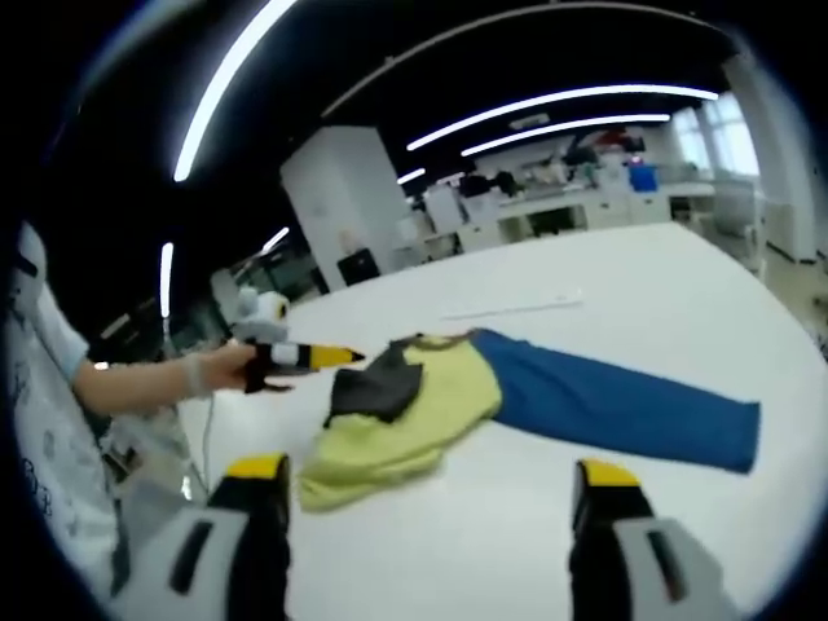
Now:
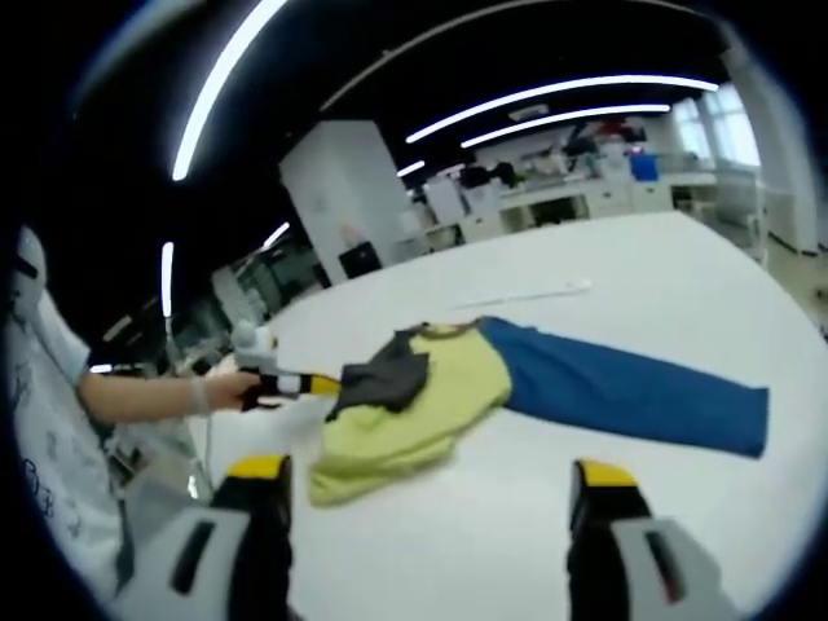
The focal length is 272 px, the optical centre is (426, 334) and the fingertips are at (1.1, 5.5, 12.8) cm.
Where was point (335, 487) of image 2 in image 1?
[325, 493]
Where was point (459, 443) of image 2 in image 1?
[448, 454]
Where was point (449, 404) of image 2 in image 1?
[440, 415]
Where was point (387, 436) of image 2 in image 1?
[378, 445]
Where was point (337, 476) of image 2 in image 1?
[327, 483]
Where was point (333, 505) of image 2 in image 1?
[323, 510]
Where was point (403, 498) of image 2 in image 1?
[393, 506]
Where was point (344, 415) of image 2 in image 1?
[336, 424]
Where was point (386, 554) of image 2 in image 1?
[374, 559]
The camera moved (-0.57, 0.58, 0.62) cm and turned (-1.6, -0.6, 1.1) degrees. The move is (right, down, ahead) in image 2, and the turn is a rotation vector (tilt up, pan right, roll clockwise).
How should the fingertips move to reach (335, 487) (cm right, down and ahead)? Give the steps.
Same point in image 1: (325, 493)
Lens distortion: too large to triangulate
Depth by eye ≈ 25.4 cm
Right of the camera ≈ -10.1 cm
Down from the camera ≈ 16.9 cm
Offset = (right, down, depth) − fingertips = (-10.1, 16.9, 25.4) − (1.1, 5.5, 12.8) = (-11.2, 11.4, 12.6) cm
Between the fingers? no
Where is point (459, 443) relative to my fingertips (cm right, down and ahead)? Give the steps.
Same point in image 1: (448, 454)
Lens distortion: small
Without the rotation = (448, 454) rotated by (1.6, 0.6, -1.1) degrees = (453, 445)
Parallax in x = 453 − 459 = -6 px, too small to triangulate
Depth by eye ≈ 27.2 cm
Right of the camera ≈ 3.5 cm
Down from the camera ≈ 11.6 cm
Offset = (right, down, depth) − fingertips = (3.5, 11.6, 27.2) − (1.1, 5.5, 12.8) = (2.4, 6.1, 14.4) cm
Between the fingers? no
